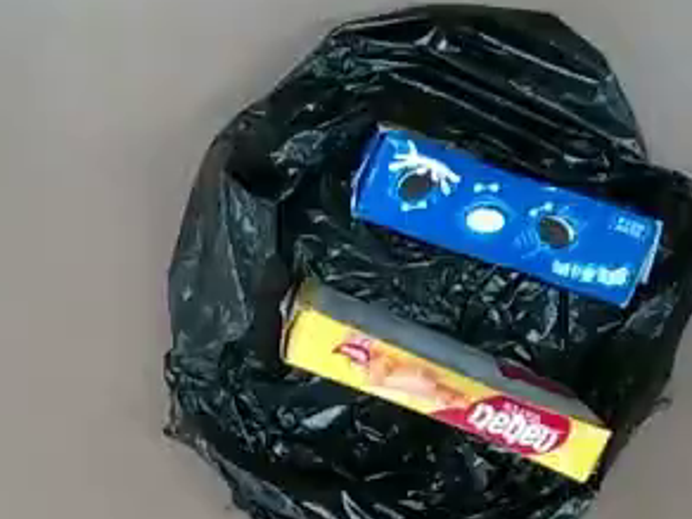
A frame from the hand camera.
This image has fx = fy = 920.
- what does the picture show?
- a blue box and a yellow box lying on a crumpled black plastic bag on a plain greyish surface.
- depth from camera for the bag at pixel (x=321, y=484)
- About 23.1 inches.
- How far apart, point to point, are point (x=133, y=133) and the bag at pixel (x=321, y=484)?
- About 9.8 inches.
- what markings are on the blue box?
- dark and white ovals plus white lettering
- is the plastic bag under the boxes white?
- no, it's black
